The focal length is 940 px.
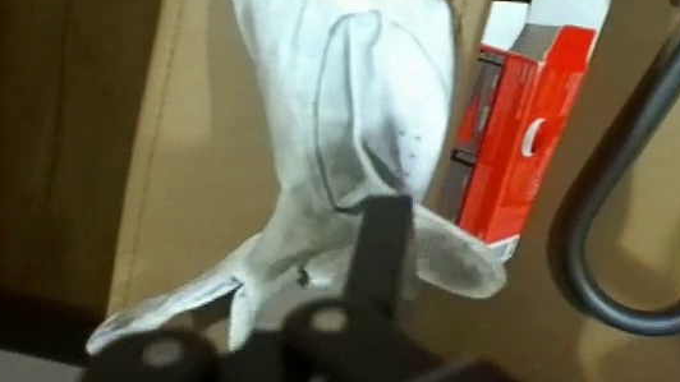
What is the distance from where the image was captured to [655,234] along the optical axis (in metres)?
0.536

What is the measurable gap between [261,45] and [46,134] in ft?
2.745

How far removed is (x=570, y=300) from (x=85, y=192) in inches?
26.15

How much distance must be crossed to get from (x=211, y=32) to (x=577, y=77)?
27.1 cm

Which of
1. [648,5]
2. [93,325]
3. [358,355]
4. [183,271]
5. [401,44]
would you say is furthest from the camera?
[93,325]

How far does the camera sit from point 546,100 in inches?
20.00

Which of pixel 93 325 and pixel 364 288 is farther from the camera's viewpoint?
pixel 93 325

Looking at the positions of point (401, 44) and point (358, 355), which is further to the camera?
point (401, 44)

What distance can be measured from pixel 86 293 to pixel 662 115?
782 millimetres

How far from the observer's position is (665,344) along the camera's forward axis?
1.865 ft

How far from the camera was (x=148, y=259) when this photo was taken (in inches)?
13.28

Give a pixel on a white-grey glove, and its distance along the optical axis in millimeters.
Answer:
(350, 61), 279 millimeters

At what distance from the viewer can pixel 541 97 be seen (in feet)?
1.659

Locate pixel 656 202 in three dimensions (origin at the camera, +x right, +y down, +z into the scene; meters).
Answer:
(0.185, 0.007, 0.529)

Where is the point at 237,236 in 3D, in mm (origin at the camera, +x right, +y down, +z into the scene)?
(-33, 15, 324)

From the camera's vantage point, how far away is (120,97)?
1.044 meters

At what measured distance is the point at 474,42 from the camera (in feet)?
1.012

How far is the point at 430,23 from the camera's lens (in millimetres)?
285

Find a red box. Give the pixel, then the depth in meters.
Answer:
(525, 127), 0.507 meters
